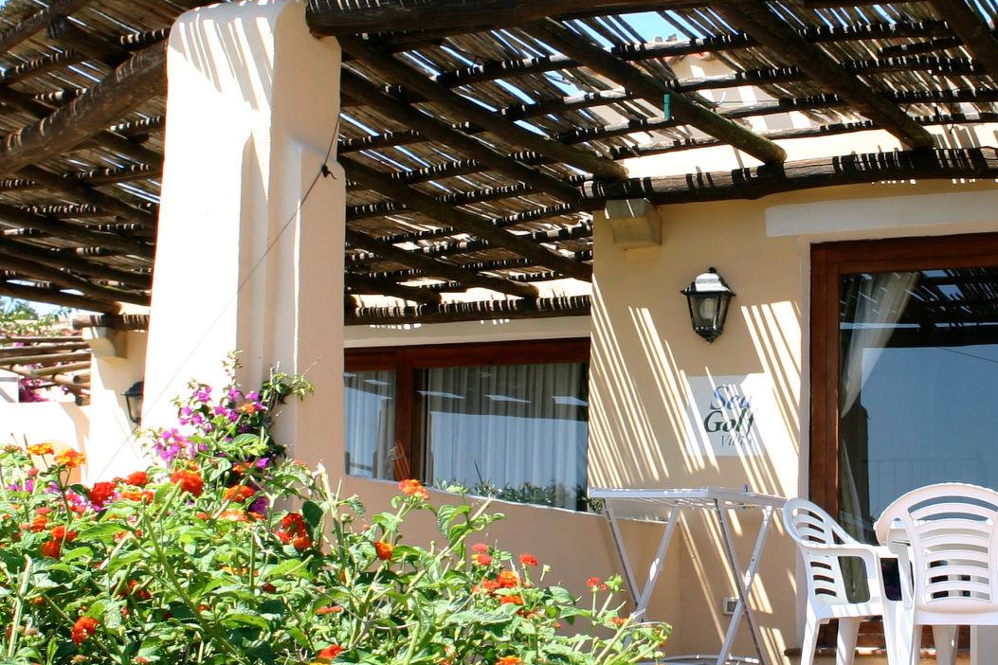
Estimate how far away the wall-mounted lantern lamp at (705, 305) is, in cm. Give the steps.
Endpoints: (686, 285), (722, 332)
True size ≈ 29.2 cm
Size in pixels = √((722 − 686)² + (332 − 285)²) = 59 px
Focal length ≈ 1630 px
Distance from the camera = focal length × true size ÷ size in pixels = 1630 × 29.2 ÷ 59 = 806.7 cm
